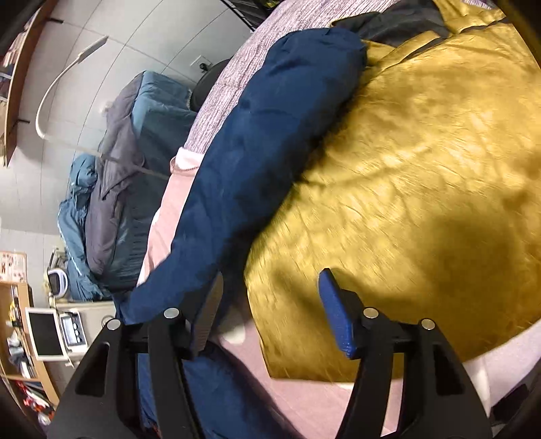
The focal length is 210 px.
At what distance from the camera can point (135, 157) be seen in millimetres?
554

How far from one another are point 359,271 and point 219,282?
3.31 inches

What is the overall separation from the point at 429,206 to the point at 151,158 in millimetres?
748

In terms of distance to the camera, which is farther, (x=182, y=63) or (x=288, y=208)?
(x=182, y=63)

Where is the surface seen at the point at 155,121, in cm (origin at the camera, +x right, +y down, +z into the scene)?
(-38.3, -33.4, 56.7)

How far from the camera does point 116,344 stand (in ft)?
0.165

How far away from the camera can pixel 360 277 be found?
118 millimetres

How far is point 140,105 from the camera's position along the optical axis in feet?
1.791

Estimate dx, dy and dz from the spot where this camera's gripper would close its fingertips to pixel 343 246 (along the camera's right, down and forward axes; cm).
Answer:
(4.7, -2.0, 0.0)

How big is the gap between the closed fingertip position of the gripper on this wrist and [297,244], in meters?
0.034

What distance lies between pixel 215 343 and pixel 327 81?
0.317 meters

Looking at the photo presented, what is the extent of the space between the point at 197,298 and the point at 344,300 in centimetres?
6.7

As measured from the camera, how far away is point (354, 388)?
44 millimetres

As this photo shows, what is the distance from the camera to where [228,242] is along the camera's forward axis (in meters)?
0.161

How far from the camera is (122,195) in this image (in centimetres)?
64.8

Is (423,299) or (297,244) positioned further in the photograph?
(297,244)

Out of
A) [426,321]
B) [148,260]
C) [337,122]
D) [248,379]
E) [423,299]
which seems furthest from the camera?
[148,260]

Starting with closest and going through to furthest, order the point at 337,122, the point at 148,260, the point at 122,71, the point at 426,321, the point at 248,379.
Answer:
the point at 426,321
the point at 337,122
the point at 248,379
the point at 148,260
the point at 122,71

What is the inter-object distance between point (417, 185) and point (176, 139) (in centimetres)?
73.7

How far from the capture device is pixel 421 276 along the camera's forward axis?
0.095 meters

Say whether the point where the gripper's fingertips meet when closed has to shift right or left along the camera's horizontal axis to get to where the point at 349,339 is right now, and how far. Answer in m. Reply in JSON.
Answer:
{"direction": "right", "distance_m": 0.029}

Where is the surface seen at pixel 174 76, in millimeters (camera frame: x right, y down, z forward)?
(-532, -808, 870)

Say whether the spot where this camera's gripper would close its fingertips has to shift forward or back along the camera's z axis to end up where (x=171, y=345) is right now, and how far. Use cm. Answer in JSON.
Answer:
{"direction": "back", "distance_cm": 7.3}

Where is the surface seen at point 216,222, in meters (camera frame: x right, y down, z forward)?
(-0.042, 0.001, 0.164)

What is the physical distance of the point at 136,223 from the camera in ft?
2.705

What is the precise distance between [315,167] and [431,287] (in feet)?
0.381

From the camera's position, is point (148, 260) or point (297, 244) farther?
point (148, 260)
